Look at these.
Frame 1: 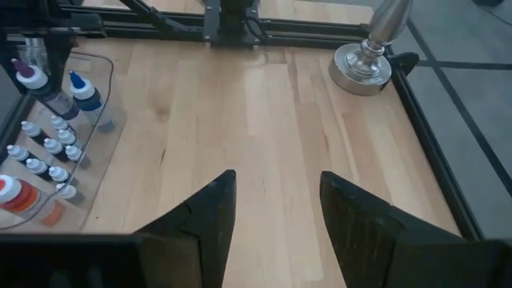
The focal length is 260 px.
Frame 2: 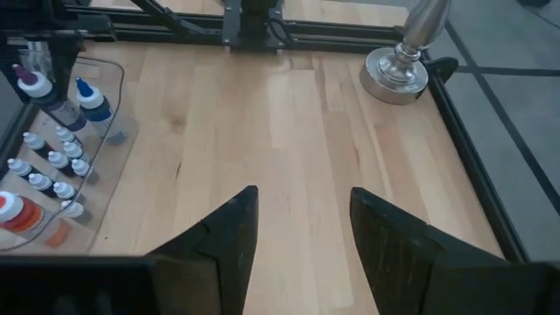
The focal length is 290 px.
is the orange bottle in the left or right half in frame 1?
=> Left.
